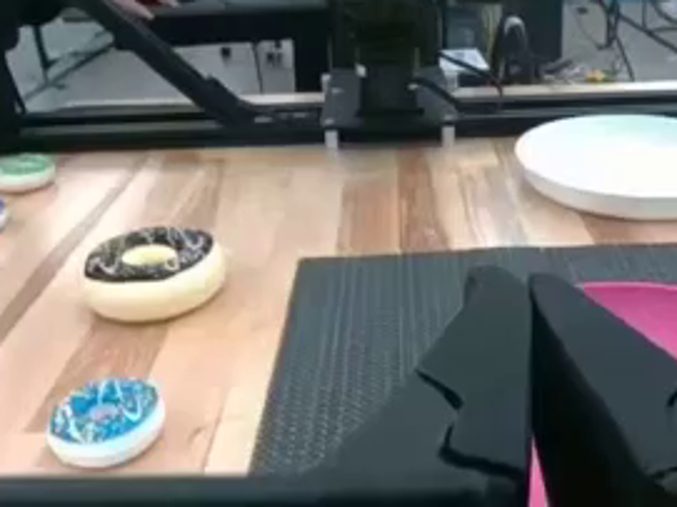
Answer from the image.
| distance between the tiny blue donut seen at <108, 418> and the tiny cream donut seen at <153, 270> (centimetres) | 11.8 |
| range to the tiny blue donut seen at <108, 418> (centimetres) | 35.5 |
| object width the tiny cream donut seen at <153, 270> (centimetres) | 7.5 |
